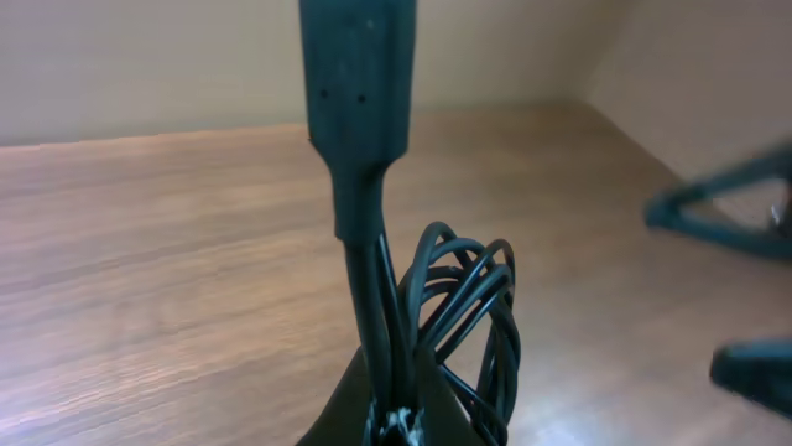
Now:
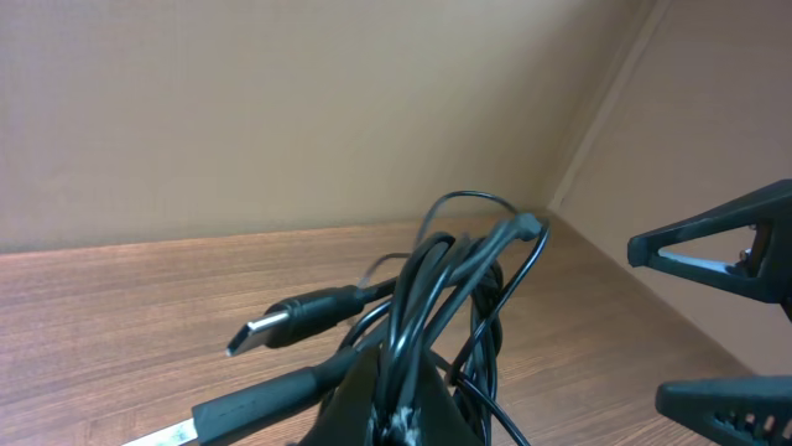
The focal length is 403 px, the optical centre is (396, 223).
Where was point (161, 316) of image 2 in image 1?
[175, 207]
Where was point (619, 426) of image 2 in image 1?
[649, 315]
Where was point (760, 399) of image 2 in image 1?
moved
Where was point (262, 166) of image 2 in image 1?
[268, 46]
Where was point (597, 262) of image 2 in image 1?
[631, 157]
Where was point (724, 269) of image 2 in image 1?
moved
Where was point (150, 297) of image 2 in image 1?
[162, 189]
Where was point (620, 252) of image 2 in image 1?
[658, 146]
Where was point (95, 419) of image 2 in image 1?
[121, 303]
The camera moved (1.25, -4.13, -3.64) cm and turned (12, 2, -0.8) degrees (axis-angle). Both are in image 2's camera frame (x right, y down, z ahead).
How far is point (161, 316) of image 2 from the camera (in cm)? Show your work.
In image 1: (175, 207)
Lens distortion: small
With the camera's turn undone = (175, 207) rotated by (-12, -2, 0.8) degrees = (153, 289)
Parallax in y = 289 − 316 = -27 px
Pixels from centre = 289 − 223 = 66 px
Depth = (focal length × move down − pixels from centre × move ahead) / parallax = (403 × (-4.13) − 66 × (-3.64)) / (-27) = (-1664.39 − (-240.24)) / (-27) = -1424.15 / (-27) = 52.7 cm
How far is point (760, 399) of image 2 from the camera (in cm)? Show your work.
In image 1: it moved, so can't triangulate
Depth by eye ≈ 13.1 cm
